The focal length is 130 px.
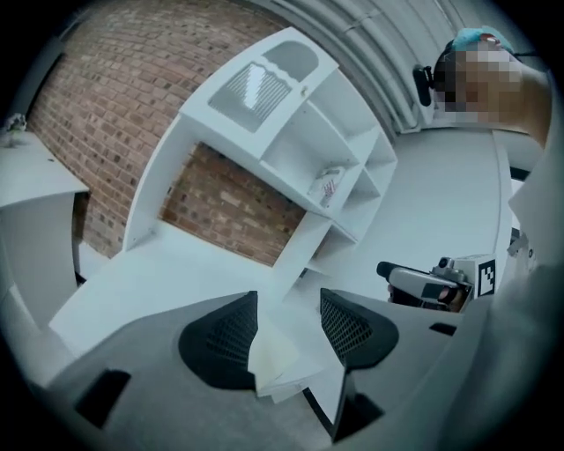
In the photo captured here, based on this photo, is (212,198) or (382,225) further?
(382,225)

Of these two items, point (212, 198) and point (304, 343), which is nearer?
point (304, 343)

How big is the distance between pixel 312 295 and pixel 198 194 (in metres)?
0.883

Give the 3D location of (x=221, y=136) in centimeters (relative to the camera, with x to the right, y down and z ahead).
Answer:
(-18.8, -26.2, 32.6)

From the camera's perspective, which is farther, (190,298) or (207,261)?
(207,261)

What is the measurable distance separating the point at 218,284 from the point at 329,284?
0.599 metres

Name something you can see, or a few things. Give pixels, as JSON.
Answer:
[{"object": "board", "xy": [277, 361]}]

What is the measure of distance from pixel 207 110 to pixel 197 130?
0.380 ft

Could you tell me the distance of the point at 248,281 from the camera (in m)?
0.645

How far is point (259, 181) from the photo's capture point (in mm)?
709

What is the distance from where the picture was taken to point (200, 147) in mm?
542

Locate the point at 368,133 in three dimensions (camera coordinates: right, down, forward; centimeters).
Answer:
(48.6, -54.3, 62.1)

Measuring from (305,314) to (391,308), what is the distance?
0.755 m

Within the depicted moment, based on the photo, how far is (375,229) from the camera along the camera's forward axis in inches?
39.13

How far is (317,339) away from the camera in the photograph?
1.700ft

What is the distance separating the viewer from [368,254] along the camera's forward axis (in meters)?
0.960

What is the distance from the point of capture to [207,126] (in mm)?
298

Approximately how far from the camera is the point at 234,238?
2.444 ft
